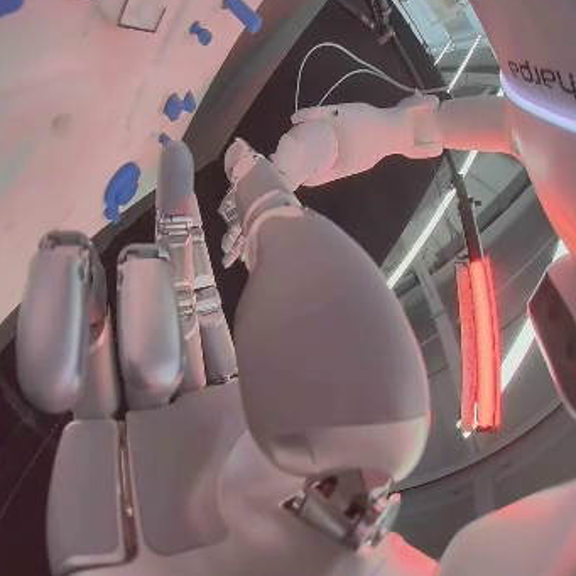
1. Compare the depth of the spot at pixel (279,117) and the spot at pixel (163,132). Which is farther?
the spot at pixel (279,117)
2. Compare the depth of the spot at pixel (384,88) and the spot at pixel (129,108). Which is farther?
the spot at pixel (384,88)
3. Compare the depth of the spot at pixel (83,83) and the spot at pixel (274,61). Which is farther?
the spot at pixel (274,61)
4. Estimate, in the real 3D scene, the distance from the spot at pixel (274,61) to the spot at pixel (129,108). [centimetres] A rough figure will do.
roughly 49 centimetres
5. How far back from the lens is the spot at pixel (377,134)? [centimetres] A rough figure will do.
roughly 40 centimetres
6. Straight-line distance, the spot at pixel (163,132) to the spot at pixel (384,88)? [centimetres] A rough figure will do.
roughly 67 centimetres
